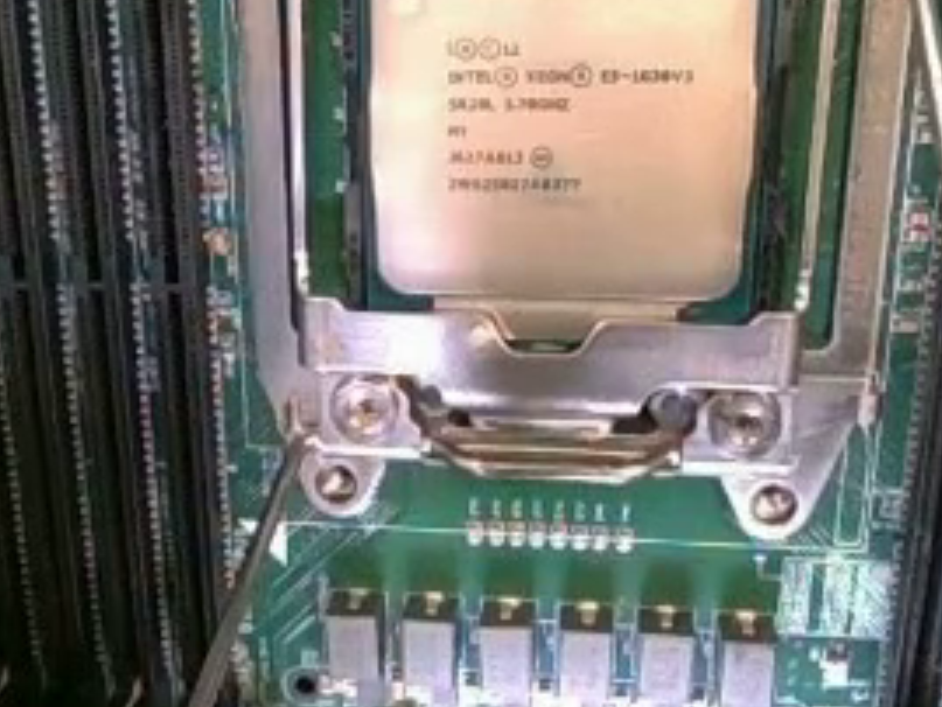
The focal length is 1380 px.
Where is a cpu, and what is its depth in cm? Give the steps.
Position in the image: (562, 89)
Edge pixels: (365, 129), (758, 129)
Size in pixels = 758 − 365 = 393 px
Physical size ≈ 4.4 cm
Depth = focal length × physical size ÷ size in pixels = 1380 × 4.4 ÷ 393 = 15.5 cm
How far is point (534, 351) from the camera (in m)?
0.17
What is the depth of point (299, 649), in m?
0.20
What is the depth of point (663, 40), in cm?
15.1
